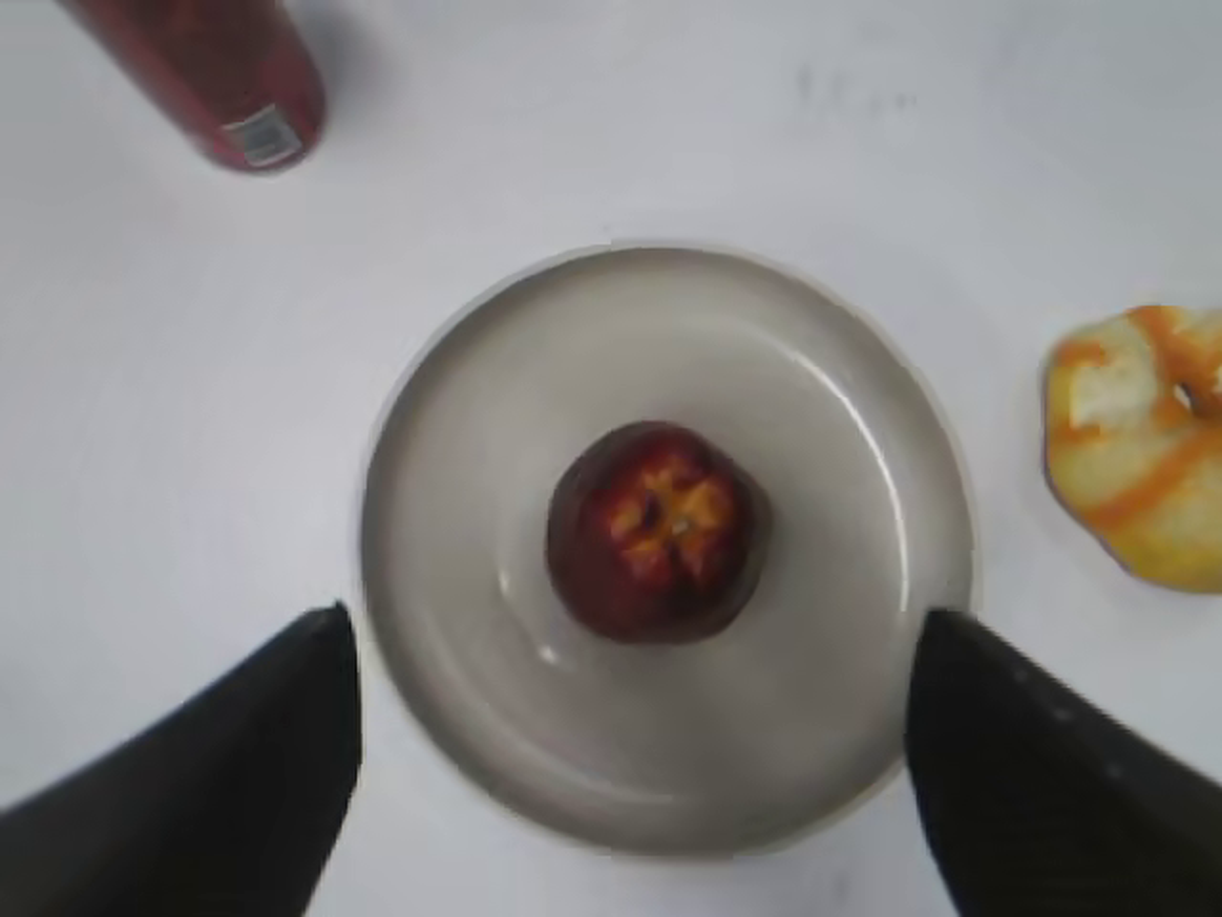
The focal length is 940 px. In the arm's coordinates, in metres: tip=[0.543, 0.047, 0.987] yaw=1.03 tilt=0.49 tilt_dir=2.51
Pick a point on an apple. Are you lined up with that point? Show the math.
Apple: pixel (657, 532)
Where the gripper would land: (594, 597)
Error right in the picture ≈ 0.018 m
Error up in the picture ≈ 0.019 m
Picture right, in the arm's axes = (cos(yaw), sin(yaw)) = (cos(1.03), sin(1.03)) = (0.515, 0.857)
Picture up, in the arm's axes = (-sin(yaw), cos(yaw)) = (-0.857, 0.515)
Move = error right × picture right + error up × picture up = 0.018 × (0.515, 0.857) + 0.019 × (-0.857, 0.515) = (-0.007, 0.025) m
Goal = tip + move = (0.543, 0.047) + (-0.007, 0.025) = (0.536, 0.072) m
Length of the move = √((-0.007)² + 0.025²) = 0.026 m
Lined up (within 0.02 m)? 0.026 ≥ 0.02, so no
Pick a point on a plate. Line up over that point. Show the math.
Plate: pixel (841, 478)
Where the gripper would land: (594, 597)
Error right in the picture ≈ 0.091 m
Error up in the picture ≈ 0.039 m
Picture right, in the arm's axes = (cos(yaw), sin(yaw)) = (cos(1.03), sin(1.03)) = (0.515, 0.857)
Picture up, in the arm's axes = (-sin(yaw), cos(yaw)) = (-0.857, 0.515)
Move = error right × picture right + error up × picture up = 0.091 × (0.515, 0.857) + 0.039 × (-0.857, 0.515) = (0.013, 0.098) m
Goal = tip + move = (0.543, 0.047) + (0.013, 0.098) = (0.556, 0.145) m
Length of the move = √(0.013² + 0.098²) = 0.099 m
Already lined up (within 0.02 m)? 0.099 ≥ 0.02, so no
